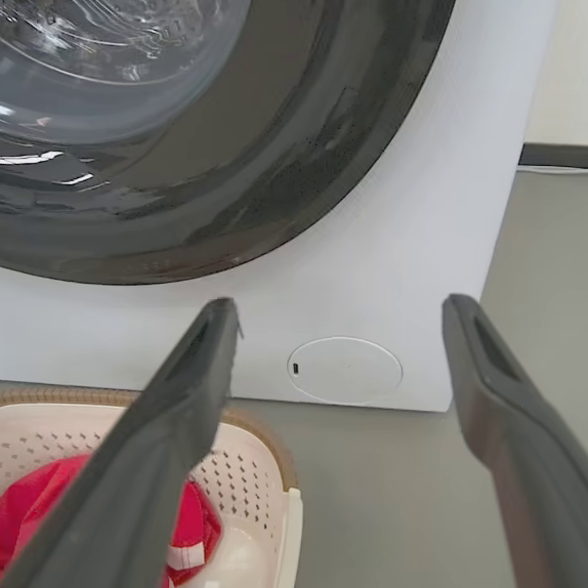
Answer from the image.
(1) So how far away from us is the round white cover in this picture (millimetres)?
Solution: Looking through the camera, the round white cover is about 489 millimetres away.
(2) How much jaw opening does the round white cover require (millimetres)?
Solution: To fit around the round white cover, the fingers should spread 111 millimetres.
